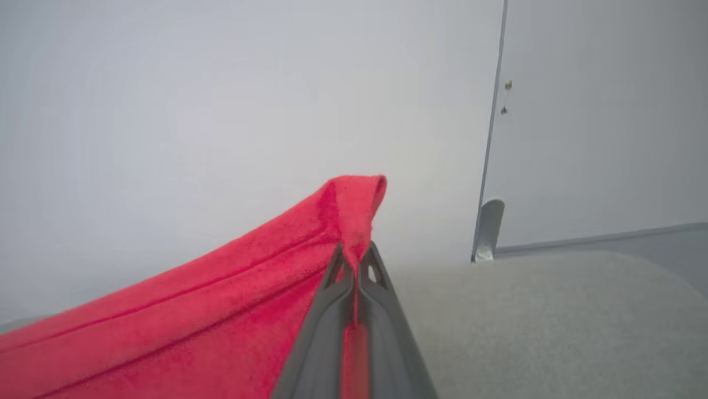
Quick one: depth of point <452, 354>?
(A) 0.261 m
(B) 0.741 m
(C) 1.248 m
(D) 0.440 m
(A) 0.261 m
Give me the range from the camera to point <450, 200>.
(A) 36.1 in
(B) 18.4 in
(B) 18.4 in
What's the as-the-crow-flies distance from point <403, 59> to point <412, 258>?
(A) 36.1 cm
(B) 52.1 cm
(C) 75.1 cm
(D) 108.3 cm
(A) 36.1 cm
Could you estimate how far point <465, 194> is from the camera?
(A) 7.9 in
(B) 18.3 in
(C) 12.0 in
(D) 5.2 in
(B) 18.3 in
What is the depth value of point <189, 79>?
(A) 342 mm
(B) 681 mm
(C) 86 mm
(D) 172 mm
(A) 342 mm
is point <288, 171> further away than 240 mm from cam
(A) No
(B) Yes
(B) Yes
